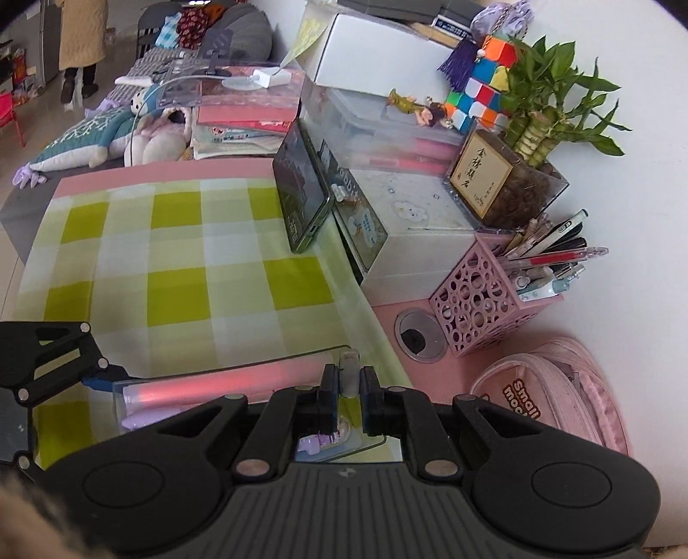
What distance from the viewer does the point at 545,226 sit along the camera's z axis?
227 mm

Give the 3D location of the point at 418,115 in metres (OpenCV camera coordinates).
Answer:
(0.060, -0.152, 0.231)

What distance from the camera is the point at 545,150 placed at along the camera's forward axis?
20.5 centimetres

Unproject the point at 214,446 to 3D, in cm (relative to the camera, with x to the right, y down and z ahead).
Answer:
(-3.0, 3.3, 6.3)

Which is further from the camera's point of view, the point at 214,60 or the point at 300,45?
the point at 214,60

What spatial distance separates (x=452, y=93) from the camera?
256 millimetres

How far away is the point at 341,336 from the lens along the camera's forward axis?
0.276 metres

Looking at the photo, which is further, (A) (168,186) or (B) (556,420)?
(A) (168,186)

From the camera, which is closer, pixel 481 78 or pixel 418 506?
pixel 418 506

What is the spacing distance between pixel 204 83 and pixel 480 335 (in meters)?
0.606

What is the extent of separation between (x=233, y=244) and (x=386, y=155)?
0.549ft

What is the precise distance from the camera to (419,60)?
0.223m

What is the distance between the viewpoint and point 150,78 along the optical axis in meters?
1.148

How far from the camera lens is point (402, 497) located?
0.161 feet

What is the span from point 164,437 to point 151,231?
0.284 metres

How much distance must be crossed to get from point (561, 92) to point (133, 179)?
44.5 cm

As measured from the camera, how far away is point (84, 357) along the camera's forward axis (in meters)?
0.149

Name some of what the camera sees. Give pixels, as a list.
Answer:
- small grey eraser [348, 372]
